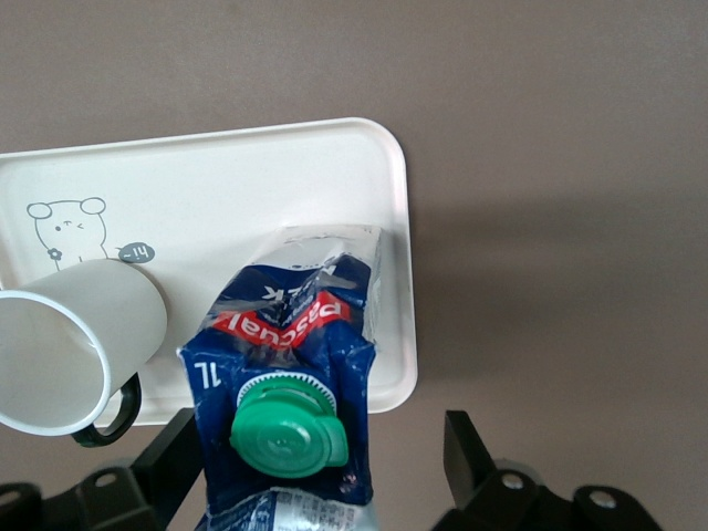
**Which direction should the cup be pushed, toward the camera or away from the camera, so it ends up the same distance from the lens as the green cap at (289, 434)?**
toward the camera

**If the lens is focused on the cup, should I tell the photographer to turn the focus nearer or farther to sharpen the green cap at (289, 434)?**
nearer

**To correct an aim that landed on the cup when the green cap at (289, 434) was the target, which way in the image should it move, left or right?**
right

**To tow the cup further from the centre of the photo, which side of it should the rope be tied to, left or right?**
left

